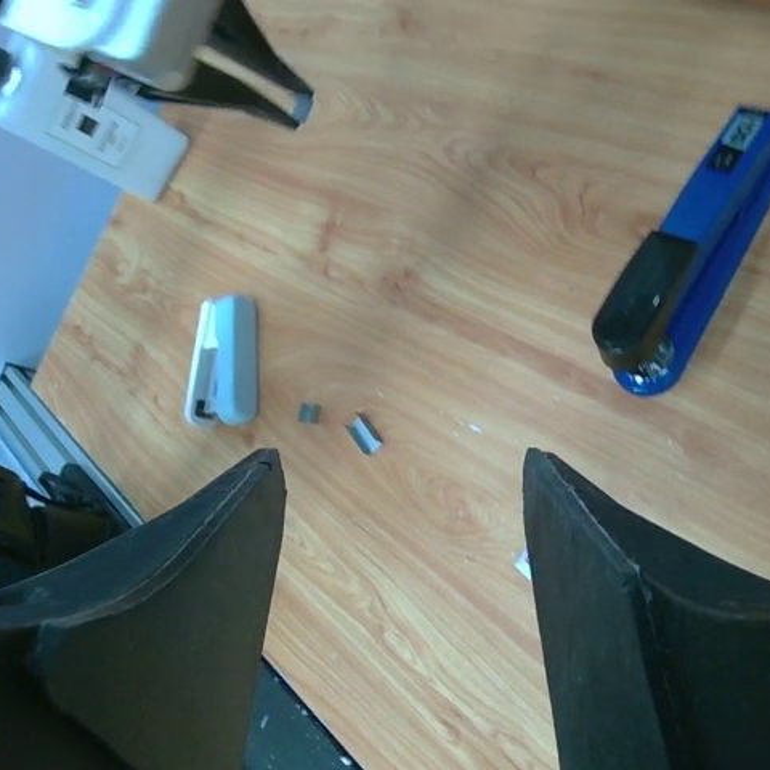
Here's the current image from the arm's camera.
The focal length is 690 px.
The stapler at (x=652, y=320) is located 21 cm from the end effector's fingertips.
